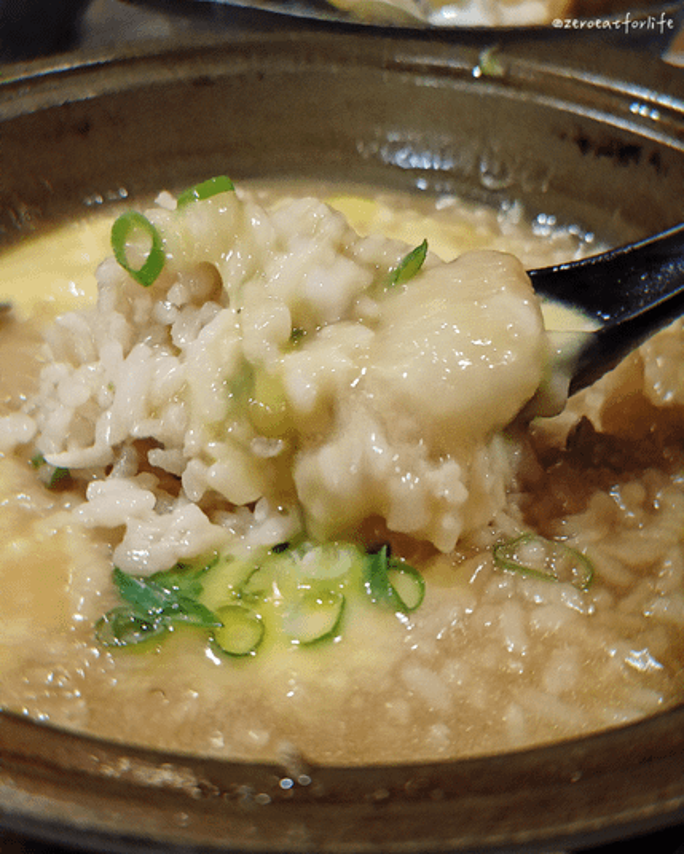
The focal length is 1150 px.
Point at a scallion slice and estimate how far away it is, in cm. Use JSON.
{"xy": [544, 560], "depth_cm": 16.1}
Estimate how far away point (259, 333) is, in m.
0.151
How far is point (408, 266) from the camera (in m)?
0.162
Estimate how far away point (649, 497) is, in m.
0.172
